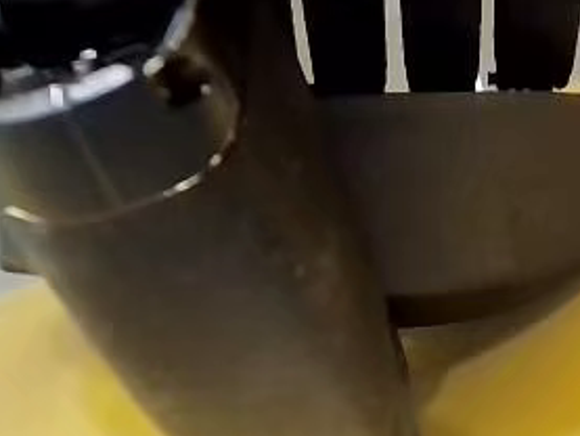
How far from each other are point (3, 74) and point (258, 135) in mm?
23

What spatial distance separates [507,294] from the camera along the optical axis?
0.09m

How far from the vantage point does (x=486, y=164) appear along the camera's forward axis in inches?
3.38

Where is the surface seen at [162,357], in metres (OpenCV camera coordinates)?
(-0.013, 0.014, 0.068)

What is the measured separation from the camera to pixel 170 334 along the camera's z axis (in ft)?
0.22

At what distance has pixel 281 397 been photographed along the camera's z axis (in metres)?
0.07

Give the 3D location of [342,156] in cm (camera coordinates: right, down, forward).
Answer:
(0.7, -0.8, 8.2)

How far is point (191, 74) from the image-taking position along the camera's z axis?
5.5 cm

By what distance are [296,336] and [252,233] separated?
13 mm

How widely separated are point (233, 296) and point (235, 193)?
0.01 meters

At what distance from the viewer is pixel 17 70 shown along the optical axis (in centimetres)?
6.1

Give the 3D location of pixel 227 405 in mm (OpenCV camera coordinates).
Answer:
(-7, 21, 71)

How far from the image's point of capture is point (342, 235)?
0.233ft

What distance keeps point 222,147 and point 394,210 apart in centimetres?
3.3

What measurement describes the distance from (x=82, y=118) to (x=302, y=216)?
0.074 ft

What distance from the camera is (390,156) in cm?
8.3

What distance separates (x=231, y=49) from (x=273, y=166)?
0.038 feet

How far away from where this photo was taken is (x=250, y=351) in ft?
0.22
